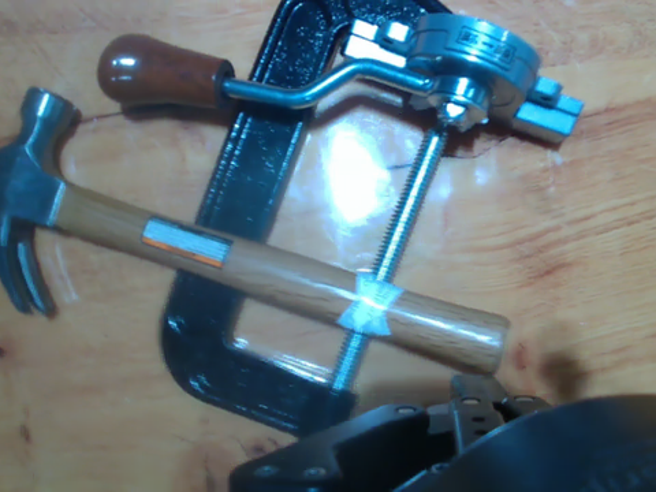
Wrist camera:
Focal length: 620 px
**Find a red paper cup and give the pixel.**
I can't tell, because I don't see any red paper cup.

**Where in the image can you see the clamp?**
(245,178)

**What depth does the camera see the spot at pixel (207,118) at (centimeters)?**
41.9cm.

